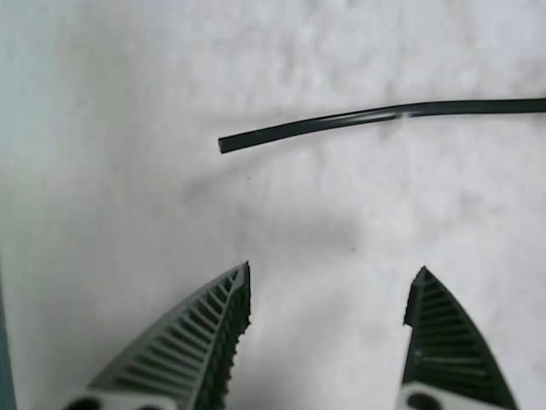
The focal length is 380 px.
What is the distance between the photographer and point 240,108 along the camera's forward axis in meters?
0.16

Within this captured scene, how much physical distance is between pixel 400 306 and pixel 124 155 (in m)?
0.13

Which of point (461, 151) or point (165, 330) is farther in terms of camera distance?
point (461, 151)

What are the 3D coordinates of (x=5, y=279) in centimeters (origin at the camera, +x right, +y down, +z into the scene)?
(-12.3, 3.4, 17.7)

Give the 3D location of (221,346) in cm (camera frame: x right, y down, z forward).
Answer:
(-1.3, 3.4, 9.4)

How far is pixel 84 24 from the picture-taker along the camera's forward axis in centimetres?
17.0

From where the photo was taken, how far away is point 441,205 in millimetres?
144

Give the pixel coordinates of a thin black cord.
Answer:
(358, 118)

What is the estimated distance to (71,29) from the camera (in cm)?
17.1

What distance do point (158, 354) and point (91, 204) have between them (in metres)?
0.10

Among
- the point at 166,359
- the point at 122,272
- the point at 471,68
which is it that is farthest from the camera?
the point at 122,272

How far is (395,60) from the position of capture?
147mm

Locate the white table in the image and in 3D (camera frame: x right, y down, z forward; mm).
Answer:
(103, 102), at (-74, -45, 168)

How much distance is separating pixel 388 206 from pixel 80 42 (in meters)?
0.15

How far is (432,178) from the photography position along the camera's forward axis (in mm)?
144

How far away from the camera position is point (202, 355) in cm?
8.9

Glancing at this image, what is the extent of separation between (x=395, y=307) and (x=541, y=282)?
51 millimetres

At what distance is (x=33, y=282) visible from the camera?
0.572 feet

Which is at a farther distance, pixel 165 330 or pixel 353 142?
pixel 353 142
